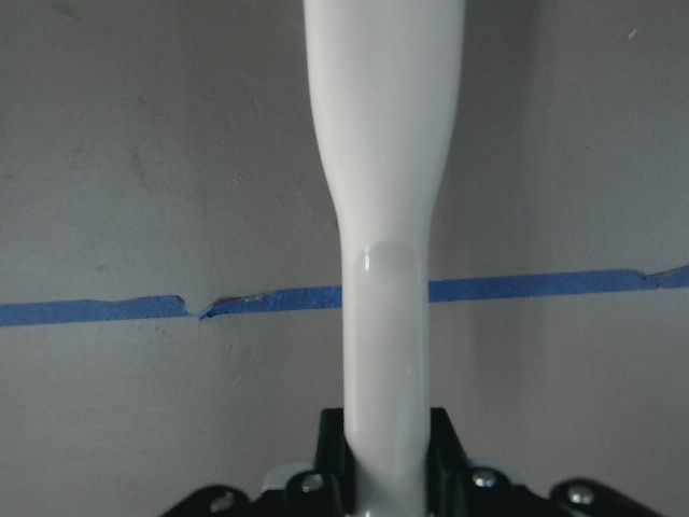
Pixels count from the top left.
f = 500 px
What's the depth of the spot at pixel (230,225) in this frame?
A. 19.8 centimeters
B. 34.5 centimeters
A
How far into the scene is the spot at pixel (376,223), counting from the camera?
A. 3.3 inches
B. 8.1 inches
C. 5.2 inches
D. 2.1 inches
C
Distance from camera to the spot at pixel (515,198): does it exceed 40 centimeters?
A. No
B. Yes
A
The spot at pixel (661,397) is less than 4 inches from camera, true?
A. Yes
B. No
B
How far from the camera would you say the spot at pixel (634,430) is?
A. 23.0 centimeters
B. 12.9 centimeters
A
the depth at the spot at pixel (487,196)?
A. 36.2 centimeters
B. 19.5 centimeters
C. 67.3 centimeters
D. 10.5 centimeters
B
